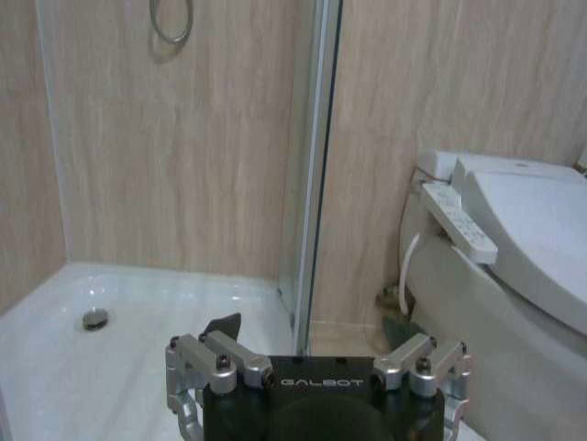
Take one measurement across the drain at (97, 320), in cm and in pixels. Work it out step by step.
Actual size ≈ 7.7 cm
Edge pixels: (82, 320), (108, 320)
Apparent size = 108 - 82 = 26 px
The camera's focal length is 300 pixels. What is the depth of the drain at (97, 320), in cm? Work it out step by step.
Depth = focal length · actual size / apparent size = 300 · 7.7 / 26 = 88.8 cm
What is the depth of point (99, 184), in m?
1.038
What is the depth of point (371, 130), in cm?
108.2
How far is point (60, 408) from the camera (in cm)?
72.1
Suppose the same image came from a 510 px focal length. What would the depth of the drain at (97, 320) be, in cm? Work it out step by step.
Depth = focal length · actual size / apparent size = 510 · 7.7 / 26 = 151.0 cm
